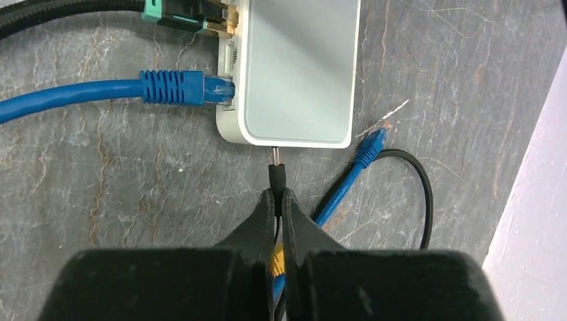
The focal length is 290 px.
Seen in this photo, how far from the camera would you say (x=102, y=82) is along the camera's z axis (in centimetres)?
9.9

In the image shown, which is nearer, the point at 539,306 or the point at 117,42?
the point at 117,42

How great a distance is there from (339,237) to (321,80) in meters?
0.130

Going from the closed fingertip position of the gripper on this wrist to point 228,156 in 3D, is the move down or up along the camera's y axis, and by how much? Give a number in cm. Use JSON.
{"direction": "up", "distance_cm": 2.0}

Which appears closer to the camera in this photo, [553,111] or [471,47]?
[471,47]

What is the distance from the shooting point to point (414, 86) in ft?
0.796

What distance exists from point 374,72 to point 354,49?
0.204ft

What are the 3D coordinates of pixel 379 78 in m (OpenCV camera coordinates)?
(0.072, -0.061, 0.212)

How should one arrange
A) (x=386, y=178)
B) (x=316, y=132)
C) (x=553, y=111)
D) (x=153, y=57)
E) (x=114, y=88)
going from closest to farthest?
1. (x=114, y=88)
2. (x=153, y=57)
3. (x=316, y=132)
4. (x=386, y=178)
5. (x=553, y=111)

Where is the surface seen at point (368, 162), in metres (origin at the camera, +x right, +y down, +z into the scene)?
(0.060, 0.000, 0.202)

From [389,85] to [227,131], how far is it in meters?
0.149

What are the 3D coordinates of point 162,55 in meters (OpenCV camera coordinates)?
(-0.051, -0.046, 0.123)

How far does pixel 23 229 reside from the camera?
0.351ft

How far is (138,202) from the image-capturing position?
0.426 feet

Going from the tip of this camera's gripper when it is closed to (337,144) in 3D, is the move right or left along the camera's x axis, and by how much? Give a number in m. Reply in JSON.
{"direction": "right", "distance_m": 0.030}

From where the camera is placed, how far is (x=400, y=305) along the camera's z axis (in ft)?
0.099

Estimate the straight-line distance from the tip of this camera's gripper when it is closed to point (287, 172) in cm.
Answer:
3.1

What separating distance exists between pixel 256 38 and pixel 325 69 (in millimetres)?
40

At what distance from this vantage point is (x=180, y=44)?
4.98 inches

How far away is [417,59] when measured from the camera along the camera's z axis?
237 millimetres

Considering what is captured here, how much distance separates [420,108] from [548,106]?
0.404m

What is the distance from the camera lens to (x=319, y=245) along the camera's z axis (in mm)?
79

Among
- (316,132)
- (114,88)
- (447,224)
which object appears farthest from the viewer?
(447,224)

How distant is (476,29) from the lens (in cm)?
28.7

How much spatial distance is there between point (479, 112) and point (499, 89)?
0.058m

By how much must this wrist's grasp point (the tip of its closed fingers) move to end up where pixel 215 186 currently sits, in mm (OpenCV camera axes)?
(-34, -4, 2)
